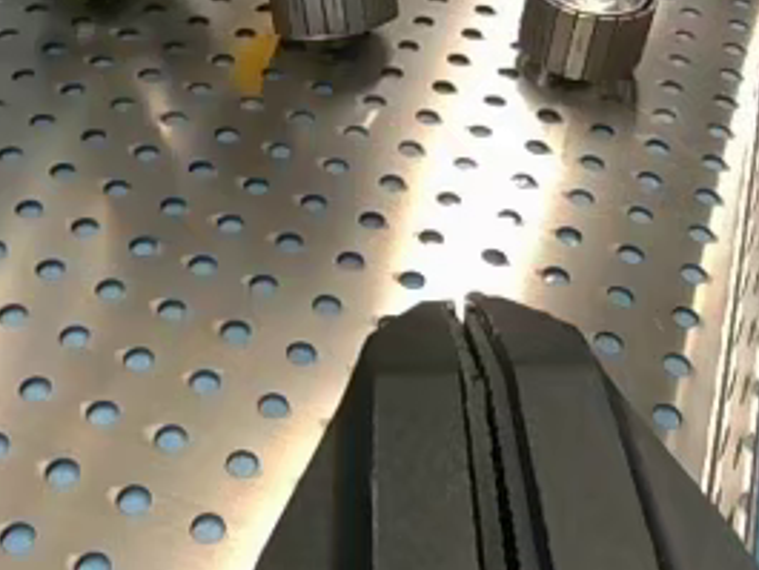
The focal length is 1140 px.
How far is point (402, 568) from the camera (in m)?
0.067
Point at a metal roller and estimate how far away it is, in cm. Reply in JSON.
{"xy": [588, 12], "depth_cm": 28.9}
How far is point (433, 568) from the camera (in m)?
0.067
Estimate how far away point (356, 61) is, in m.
0.307
